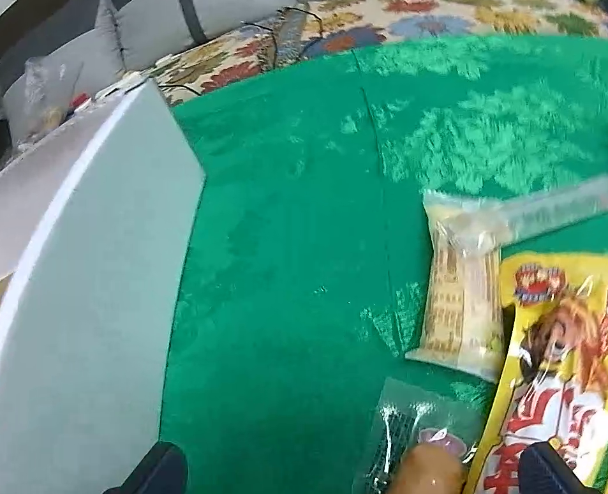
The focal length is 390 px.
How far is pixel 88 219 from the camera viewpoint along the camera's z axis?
0.570 ft

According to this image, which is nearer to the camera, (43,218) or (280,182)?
(43,218)

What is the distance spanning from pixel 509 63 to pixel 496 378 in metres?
0.350

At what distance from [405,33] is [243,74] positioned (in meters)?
0.315

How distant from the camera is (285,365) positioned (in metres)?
0.184

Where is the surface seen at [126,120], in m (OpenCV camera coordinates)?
(-0.113, -0.085, 0.224)

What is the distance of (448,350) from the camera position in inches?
6.09

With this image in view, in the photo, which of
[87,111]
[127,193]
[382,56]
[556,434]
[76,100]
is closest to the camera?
[556,434]

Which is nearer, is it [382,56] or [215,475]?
[215,475]

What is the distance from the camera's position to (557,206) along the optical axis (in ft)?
0.593

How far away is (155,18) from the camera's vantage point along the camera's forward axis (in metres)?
0.999

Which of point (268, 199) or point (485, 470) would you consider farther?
point (268, 199)

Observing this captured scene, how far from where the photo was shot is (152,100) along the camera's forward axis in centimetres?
25.9

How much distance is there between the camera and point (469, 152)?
25.4cm

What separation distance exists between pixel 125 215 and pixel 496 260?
0.195m

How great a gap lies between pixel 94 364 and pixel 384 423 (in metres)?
0.130

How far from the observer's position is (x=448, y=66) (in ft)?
1.183

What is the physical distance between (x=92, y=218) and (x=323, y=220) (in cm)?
13.5

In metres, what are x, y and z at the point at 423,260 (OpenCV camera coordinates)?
(0.063, 0.006, 0.202)

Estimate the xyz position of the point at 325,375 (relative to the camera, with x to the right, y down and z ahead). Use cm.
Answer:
(0.9, 5.9, 17.4)

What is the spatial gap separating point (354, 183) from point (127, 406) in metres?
0.191

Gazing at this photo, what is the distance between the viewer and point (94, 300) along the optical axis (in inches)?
6.46

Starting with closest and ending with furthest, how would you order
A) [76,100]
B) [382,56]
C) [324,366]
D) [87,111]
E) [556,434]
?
[556,434], [324,366], [87,111], [382,56], [76,100]
